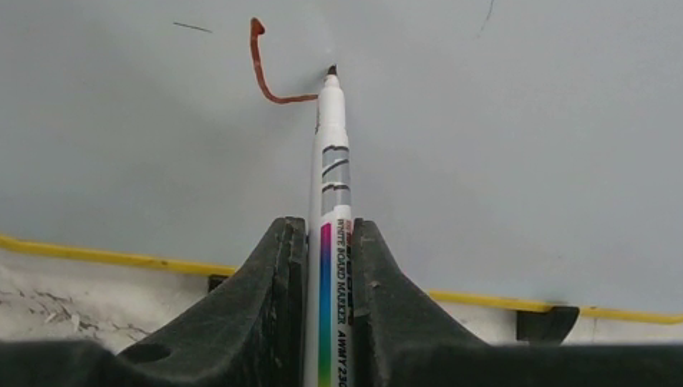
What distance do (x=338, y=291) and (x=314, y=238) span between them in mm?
19

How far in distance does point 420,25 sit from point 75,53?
0.344ft

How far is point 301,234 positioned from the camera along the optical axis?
13.1 cm

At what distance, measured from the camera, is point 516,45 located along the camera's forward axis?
0.20 metres

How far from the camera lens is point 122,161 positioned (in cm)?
21.3

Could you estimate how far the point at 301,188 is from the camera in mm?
230

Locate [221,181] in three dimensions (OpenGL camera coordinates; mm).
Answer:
(-43, 5, -224)

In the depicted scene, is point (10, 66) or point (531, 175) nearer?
point (10, 66)

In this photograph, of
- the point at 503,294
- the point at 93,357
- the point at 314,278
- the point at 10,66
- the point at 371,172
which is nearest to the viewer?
the point at 93,357

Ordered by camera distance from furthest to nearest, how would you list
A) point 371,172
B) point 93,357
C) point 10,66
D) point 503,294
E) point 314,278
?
point 503,294 > point 371,172 > point 10,66 > point 314,278 > point 93,357

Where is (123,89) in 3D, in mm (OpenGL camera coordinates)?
(-68, 33, -194)

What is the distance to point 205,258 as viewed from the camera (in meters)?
0.25

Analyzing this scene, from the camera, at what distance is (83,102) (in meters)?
0.20

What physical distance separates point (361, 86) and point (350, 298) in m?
0.10

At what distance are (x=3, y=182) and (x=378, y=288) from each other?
168mm

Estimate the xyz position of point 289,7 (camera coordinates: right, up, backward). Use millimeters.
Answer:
(-15, 55, -181)

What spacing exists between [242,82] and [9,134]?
78 mm

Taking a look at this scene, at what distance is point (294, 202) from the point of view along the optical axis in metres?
0.23

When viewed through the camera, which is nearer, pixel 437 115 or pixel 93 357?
pixel 93 357

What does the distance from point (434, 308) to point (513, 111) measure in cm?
14.2

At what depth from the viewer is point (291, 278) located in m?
0.11

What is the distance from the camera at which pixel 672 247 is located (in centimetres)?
27.8

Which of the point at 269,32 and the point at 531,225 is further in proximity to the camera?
the point at 531,225
